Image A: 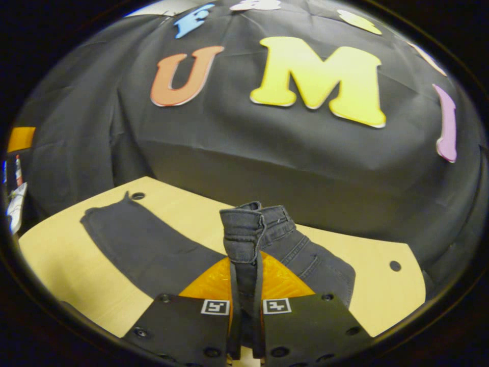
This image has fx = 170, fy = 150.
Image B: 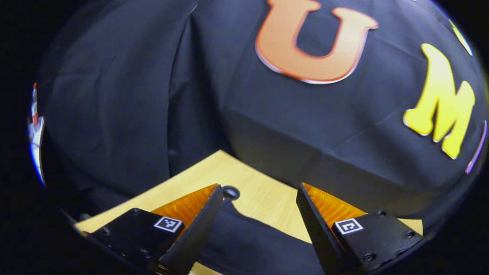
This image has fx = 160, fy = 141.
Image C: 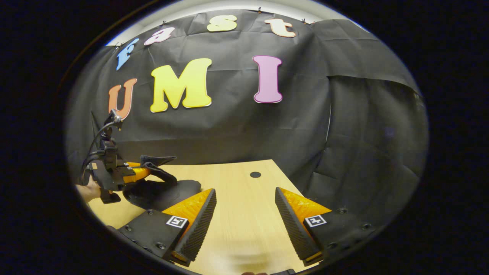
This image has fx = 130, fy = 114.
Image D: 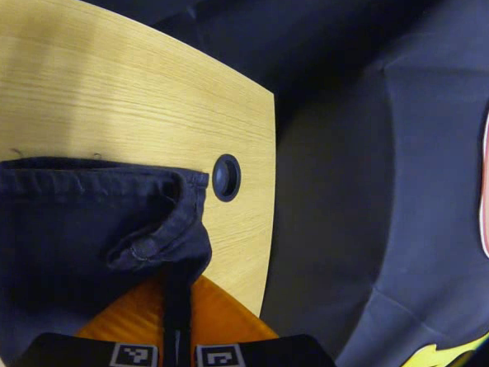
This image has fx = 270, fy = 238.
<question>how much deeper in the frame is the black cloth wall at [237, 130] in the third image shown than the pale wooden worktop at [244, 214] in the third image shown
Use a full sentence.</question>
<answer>Compared with the pale wooden worktop at [244, 214] in the third image shown, the black cloth wall at [237, 130] in the third image shown is farther from the lens by 313 millimetres.</answer>
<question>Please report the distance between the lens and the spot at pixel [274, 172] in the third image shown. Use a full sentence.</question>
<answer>The spot at pixel [274, 172] in the third image shown lies at roughly 599 millimetres from the camera.</answer>
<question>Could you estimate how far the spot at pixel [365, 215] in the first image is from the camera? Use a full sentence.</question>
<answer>By my estimate, the spot at pixel [365, 215] in the first image is 406 millimetres from the camera.</answer>
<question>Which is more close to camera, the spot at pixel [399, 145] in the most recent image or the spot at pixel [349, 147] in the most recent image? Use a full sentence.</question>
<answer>Looking at the spot at pixel [399, 145] in the most recent image and the spot at pixel [349, 147] in the most recent image, what sits nearer the lens is the spot at pixel [399, 145] in the most recent image.</answer>
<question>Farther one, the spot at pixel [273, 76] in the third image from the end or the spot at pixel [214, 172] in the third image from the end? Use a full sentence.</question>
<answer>Of the spot at pixel [273, 76] in the third image from the end and the spot at pixel [214, 172] in the third image from the end, the more remote from the camera is the spot at pixel [214, 172] in the third image from the end.</answer>
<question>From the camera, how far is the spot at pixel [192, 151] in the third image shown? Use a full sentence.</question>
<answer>The photo places the spot at pixel [192, 151] in the third image shown at a depth of 641 millimetres.</answer>
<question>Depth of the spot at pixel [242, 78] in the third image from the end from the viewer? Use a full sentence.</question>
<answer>The estimated depth of the spot at pixel [242, 78] in the third image from the end from the camera is 364 millimetres.</answer>
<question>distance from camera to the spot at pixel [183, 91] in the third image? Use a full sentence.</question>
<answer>The spot at pixel [183, 91] in the third image sits 524 millimetres from the camera.</answer>
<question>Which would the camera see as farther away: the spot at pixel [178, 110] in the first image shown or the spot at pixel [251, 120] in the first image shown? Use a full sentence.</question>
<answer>Of the spot at pixel [178, 110] in the first image shown and the spot at pixel [251, 120] in the first image shown, the one with the larger depth is the spot at pixel [178, 110] in the first image shown.</answer>
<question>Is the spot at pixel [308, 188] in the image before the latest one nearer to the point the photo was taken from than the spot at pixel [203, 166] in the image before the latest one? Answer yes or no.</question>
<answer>no</answer>
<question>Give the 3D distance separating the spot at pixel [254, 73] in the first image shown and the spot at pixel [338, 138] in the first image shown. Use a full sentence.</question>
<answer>The direct distance between the spot at pixel [254, 73] in the first image shown and the spot at pixel [338, 138] in the first image shown works out to 331 millimetres.</answer>
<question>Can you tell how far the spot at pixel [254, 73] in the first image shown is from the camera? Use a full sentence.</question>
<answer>The camera is separated from the spot at pixel [254, 73] in the first image shown by 395 millimetres.</answer>
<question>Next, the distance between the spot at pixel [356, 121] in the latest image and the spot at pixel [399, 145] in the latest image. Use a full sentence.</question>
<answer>In the real scene, the spot at pixel [356, 121] in the latest image and the spot at pixel [399, 145] in the latest image are separated by 61 millimetres, point to point.</answer>
